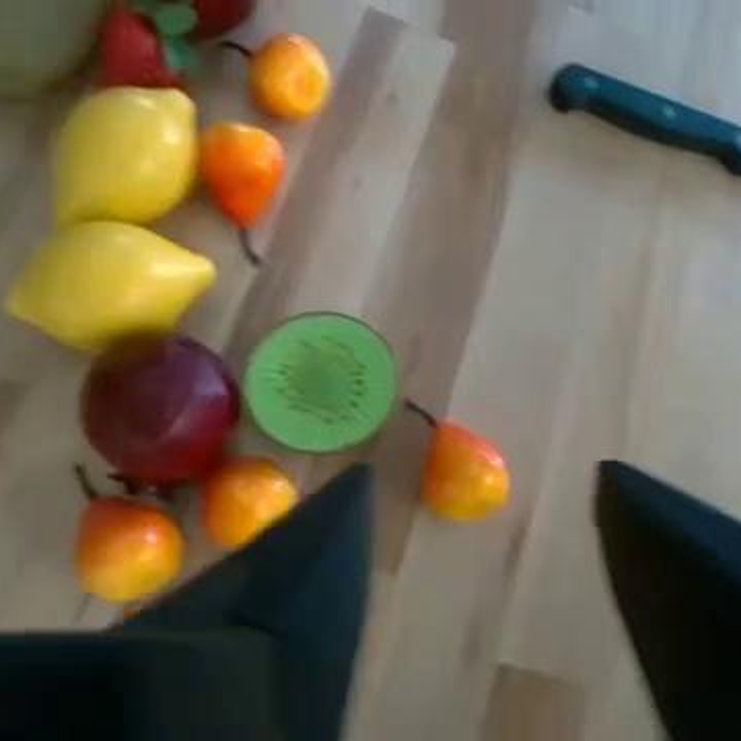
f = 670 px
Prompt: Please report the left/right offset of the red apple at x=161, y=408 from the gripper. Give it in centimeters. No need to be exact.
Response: 9 centimeters left

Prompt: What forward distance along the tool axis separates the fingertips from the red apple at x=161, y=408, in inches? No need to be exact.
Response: Approximately 3 inches

